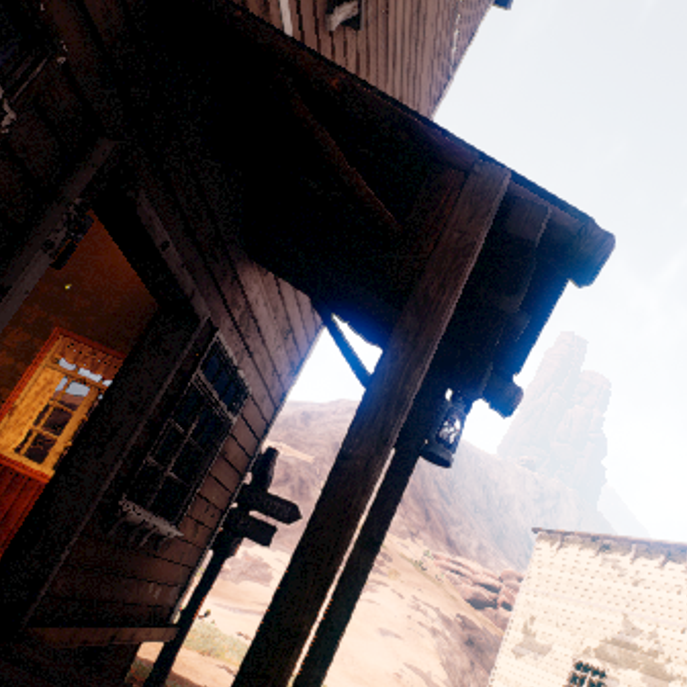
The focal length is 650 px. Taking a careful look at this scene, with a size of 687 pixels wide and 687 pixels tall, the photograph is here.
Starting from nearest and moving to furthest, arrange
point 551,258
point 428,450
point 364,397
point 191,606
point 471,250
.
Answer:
point 364,397
point 471,250
point 551,258
point 428,450
point 191,606

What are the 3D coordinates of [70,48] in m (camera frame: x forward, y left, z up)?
(2.89, 1.09, 1.19)

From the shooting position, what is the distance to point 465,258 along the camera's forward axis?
98.6 inches

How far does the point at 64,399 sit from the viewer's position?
65772 mm

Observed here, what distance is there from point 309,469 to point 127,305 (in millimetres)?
43135

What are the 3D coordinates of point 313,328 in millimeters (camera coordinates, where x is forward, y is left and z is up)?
(7873, 308, 153)

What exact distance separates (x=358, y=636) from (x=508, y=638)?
8266mm

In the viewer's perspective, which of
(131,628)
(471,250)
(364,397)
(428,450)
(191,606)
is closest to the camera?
(364,397)

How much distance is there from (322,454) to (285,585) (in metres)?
57.0

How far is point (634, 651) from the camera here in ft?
55.5

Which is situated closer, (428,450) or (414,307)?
(414,307)

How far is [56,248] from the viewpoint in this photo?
307 cm

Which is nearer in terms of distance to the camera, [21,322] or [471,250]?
[471,250]

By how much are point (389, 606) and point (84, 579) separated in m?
31.1

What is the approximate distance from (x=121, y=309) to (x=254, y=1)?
16.6ft

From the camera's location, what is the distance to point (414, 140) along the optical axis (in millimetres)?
2757

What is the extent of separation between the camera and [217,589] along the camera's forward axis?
30500mm

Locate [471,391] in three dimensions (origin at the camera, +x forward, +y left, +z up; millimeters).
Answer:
(4139, -840, -321)

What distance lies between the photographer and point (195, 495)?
610cm

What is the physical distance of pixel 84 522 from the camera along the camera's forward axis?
4.21 metres

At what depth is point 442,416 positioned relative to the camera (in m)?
4.05

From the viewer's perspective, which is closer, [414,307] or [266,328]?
[414,307]

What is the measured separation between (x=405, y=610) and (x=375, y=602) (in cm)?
174
